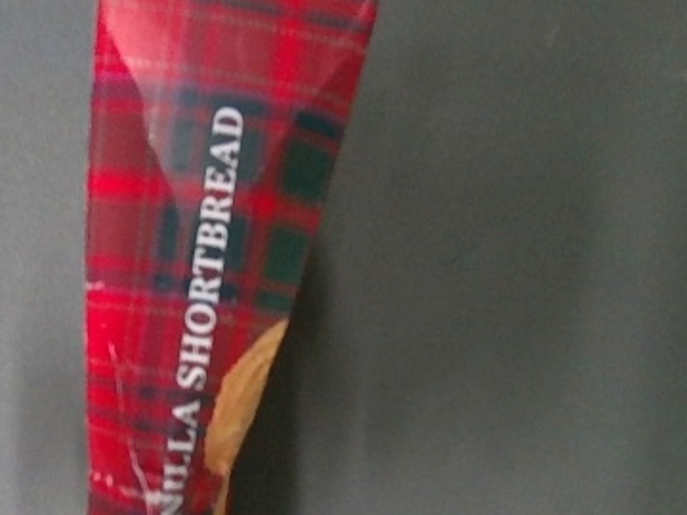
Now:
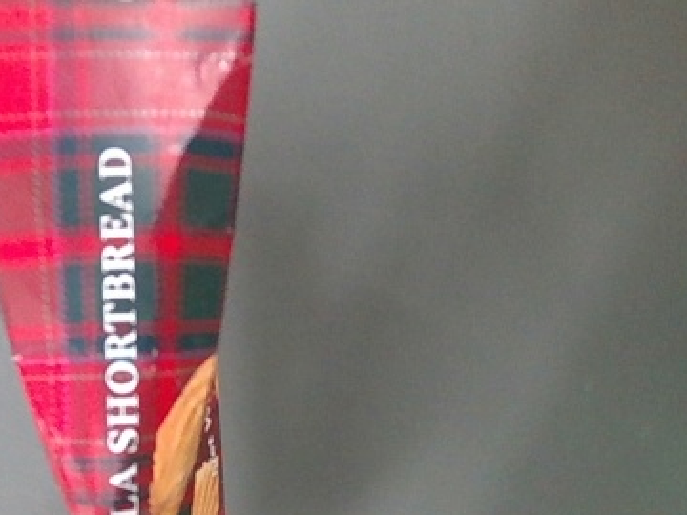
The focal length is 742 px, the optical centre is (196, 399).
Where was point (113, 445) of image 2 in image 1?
moved
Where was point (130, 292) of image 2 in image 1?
moved
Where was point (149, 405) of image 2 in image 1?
moved
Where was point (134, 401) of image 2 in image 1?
moved
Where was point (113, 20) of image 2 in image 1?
moved
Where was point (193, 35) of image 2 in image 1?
moved
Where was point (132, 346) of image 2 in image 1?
moved
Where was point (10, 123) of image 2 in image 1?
moved
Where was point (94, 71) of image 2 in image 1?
moved
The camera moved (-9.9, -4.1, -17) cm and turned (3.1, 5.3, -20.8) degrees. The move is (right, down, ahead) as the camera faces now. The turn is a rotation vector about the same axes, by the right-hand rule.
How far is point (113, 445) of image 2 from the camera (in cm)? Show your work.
Match in image 1: it moved, so can't triangulate
Estimated depth ≈ 11.3 cm
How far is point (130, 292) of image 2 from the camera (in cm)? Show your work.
Match in image 1: it moved, so can't triangulate
Estimated depth ≈ 10.9 cm
